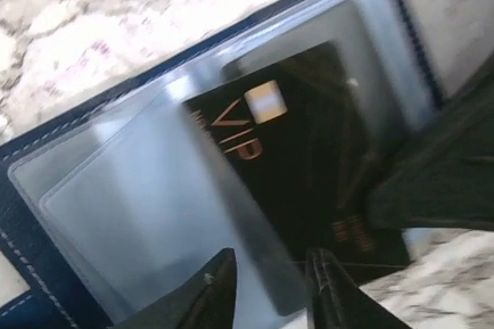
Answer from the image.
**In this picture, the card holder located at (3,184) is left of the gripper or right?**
Left.

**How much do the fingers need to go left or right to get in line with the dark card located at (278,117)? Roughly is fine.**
2 millimetres to the right.

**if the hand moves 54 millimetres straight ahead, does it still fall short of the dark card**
No.

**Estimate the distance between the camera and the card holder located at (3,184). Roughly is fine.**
145 millimetres.

